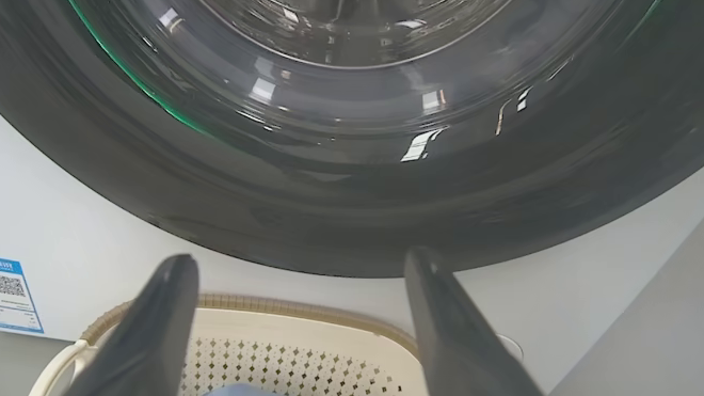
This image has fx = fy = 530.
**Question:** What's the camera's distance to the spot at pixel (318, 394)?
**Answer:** From the lens, the spot at pixel (318, 394) is about 48.2cm away.

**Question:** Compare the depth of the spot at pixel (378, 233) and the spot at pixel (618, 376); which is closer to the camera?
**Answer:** Of the spot at pixel (378, 233) and the spot at pixel (618, 376), nearest the camera position is the spot at pixel (378, 233).

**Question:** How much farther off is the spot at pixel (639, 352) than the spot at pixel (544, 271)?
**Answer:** The extra depth of the spot at pixel (639, 352) over the spot at pixel (544, 271) is 22.7cm.

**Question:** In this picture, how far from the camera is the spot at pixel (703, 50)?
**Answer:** The depth of the spot at pixel (703, 50) is 26.3cm.

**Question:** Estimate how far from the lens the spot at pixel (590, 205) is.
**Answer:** The z-distance from the camera to the spot at pixel (590, 205) is 31.4cm.

